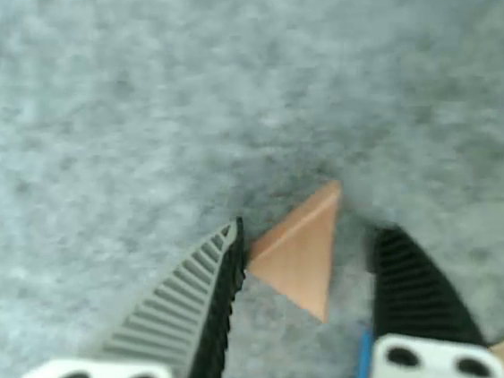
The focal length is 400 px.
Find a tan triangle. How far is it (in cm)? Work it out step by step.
Location: (291, 256)
Opposite edges: (254, 243), (331, 251)
Size in the image = √((331 - 254)² + (251 - 243)²) = 77 px
Physical size ≈ 2.2 cm
Depth = focal length · physical size / size in the image = 400 · 2.2 / 77 = 11.4 cm
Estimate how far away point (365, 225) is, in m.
0.12
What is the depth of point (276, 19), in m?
0.09
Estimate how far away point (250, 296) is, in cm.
12.7
